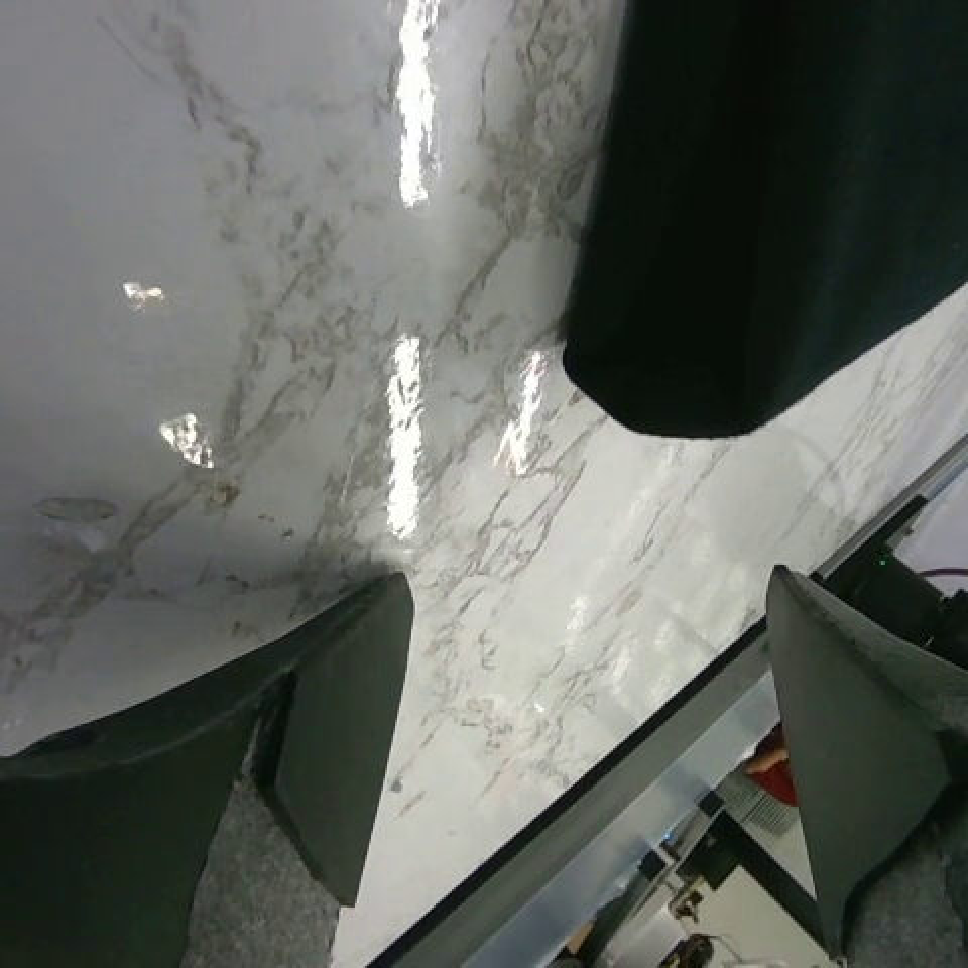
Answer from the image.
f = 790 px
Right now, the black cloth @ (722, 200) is 7.2 centimeters from the gripper tips.
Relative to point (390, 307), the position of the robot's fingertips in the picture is lower.
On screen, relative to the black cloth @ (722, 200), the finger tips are lower.
